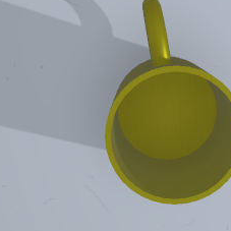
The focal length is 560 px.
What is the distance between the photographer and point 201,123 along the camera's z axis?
1.235ft

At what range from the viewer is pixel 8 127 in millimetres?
387

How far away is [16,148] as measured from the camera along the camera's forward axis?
1.275 feet

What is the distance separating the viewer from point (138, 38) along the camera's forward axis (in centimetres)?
37.4

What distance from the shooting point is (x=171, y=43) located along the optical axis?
37.3 cm

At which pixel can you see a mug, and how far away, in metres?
(173, 124), 0.377 metres
